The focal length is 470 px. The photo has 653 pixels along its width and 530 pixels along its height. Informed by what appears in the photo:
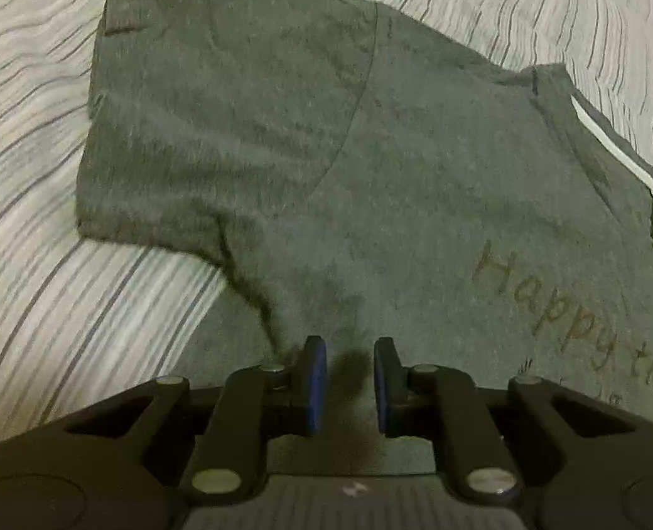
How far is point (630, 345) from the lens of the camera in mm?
217

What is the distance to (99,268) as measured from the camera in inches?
5.95

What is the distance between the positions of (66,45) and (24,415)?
0.162 m

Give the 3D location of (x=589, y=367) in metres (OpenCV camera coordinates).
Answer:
(0.130, 0.052, 0.205)

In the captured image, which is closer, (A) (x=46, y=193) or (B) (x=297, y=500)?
(B) (x=297, y=500)

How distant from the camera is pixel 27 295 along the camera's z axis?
0.455 ft

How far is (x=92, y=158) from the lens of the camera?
15.8 centimetres

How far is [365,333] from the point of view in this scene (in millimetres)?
179

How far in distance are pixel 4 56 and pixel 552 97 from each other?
31.0 cm

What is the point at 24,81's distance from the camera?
0.163m

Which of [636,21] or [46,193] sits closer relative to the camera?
[46,193]

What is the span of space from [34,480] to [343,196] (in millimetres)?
159

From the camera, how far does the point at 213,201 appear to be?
0.561ft

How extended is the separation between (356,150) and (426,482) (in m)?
0.162

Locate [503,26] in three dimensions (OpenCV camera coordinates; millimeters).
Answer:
(120, -166, 280)

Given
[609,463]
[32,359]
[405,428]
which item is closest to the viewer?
[609,463]

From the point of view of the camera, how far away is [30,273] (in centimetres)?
14.1

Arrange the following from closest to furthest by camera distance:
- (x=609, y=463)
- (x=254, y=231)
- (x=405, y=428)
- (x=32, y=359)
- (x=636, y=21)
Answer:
(x=609, y=463)
(x=405, y=428)
(x=32, y=359)
(x=254, y=231)
(x=636, y=21)

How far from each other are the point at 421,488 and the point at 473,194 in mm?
176

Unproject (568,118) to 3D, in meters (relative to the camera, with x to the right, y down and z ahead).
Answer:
(0.153, -0.093, 0.262)

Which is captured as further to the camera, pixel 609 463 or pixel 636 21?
pixel 636 21

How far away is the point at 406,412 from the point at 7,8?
253 mm

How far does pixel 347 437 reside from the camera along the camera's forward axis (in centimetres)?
16.3
